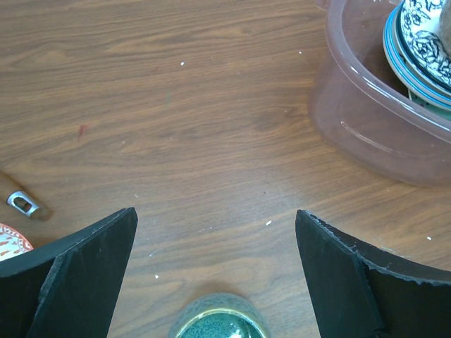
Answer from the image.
Would the hand remain short of the red patterned bowl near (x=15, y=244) following a 10 cm forward move along its axis? Format: JSON -> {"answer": false}
In 3D, how far are the fingertips from the blue floral plate near (x=418, y=17)? Give it in centimeters. Format: JSON -> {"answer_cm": 44}
Quick one: lateral offset from the jaws to the red patterned bowl? Give it in centimeters. Format: JSON Count right as positive. -> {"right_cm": -21}
